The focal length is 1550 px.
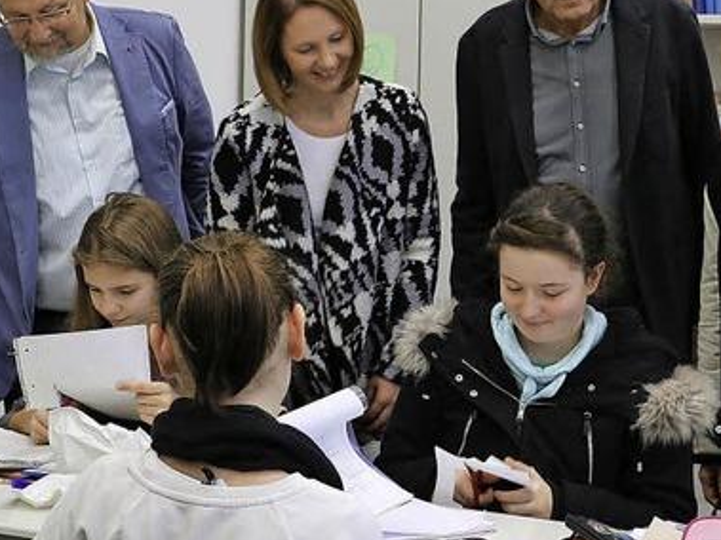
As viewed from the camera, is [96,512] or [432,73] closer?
[96,512]

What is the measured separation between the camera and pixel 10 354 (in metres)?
3.55

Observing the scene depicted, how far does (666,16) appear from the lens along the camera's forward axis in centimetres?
327

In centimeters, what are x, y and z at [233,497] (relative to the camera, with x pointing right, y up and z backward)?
(-15, -27, -187)

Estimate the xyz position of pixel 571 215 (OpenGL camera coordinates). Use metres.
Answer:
(0.39, 0.10, -2.84)

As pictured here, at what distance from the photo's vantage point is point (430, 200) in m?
3.40

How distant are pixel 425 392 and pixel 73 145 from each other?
3.76ft

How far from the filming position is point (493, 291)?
333 centimetres

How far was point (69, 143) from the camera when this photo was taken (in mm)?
3578

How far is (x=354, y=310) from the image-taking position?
332 cm

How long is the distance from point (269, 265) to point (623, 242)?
55.5 inches

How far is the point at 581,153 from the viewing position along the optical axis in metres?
3.29

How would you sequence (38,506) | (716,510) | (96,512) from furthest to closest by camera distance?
(716,510) > (38,506) > (96,512)

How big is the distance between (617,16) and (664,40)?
0.11 meters

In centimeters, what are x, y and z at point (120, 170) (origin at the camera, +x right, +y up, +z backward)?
(-55, 23, -361)

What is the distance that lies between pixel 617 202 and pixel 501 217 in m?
0.33

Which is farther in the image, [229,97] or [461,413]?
[229,97]

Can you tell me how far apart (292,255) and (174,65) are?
0.73 m

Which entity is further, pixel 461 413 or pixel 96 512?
pixel 461 413

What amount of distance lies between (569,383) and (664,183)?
623 mm

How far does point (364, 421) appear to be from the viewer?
3.28m

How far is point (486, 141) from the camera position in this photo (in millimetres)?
3400

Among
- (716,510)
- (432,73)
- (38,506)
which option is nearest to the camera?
(38,506)
